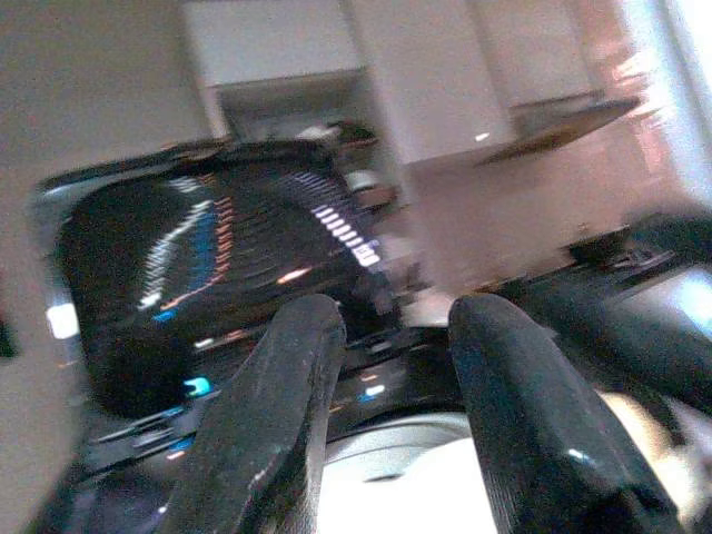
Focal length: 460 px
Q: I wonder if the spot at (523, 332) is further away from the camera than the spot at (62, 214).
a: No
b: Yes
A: a
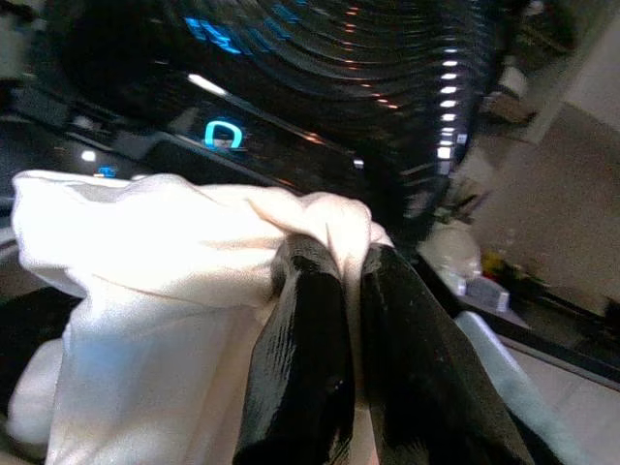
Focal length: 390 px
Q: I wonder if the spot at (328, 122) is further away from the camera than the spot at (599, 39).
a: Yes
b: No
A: b
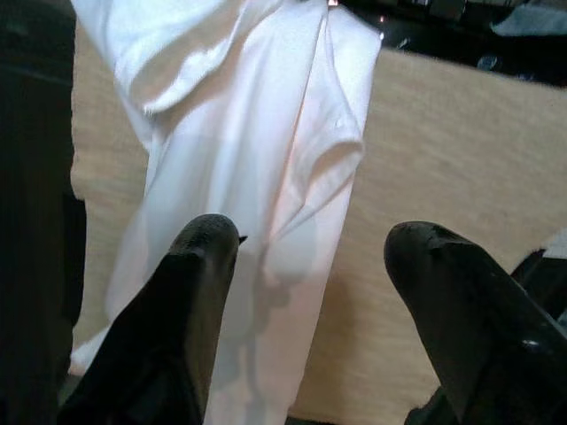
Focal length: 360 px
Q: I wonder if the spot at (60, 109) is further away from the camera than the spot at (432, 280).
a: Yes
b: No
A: a
